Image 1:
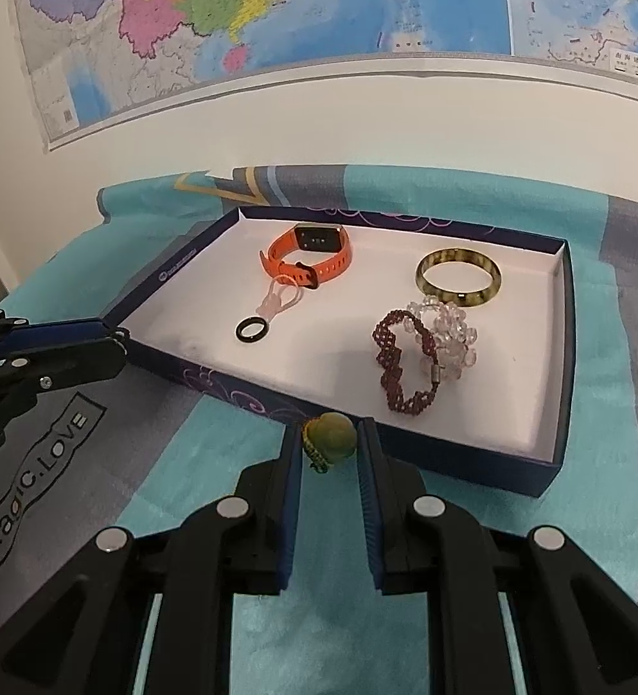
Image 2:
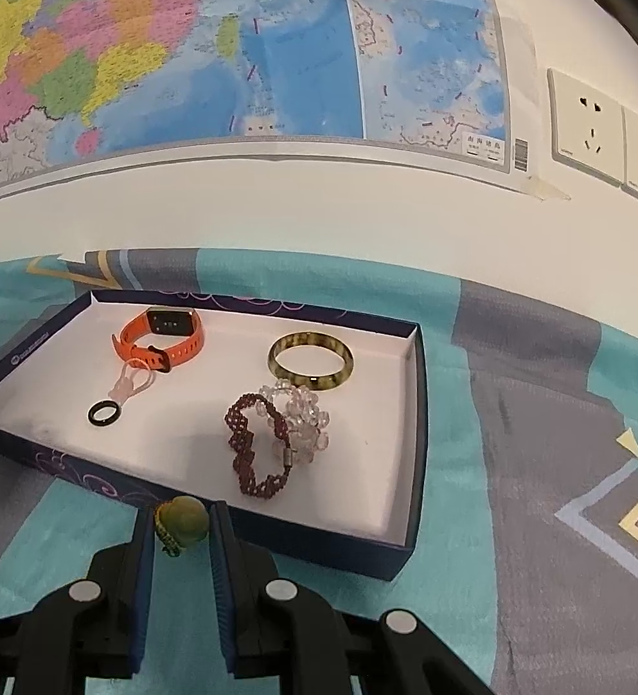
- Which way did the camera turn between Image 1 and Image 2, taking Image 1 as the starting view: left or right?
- Right.
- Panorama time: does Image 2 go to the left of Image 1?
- No.
